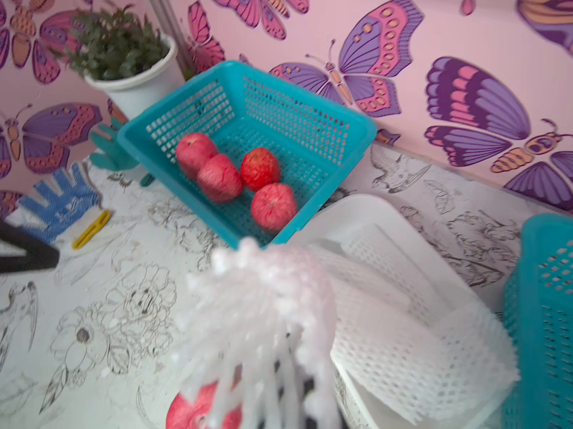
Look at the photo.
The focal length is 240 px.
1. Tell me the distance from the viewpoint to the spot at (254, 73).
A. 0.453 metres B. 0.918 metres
A. 0.453 metres
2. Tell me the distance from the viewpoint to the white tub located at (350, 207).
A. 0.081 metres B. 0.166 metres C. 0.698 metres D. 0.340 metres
D. 0.340 metres
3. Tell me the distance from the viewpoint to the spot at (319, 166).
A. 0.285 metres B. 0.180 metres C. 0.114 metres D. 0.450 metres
D. 0.450 metres
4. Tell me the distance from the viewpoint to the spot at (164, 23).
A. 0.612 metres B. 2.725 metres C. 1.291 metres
A. 0.612 metres
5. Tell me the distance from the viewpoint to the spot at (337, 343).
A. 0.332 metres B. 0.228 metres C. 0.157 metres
B. 0.228 metres
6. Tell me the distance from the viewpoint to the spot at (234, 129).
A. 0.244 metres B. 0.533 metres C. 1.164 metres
B. 0.533 metres
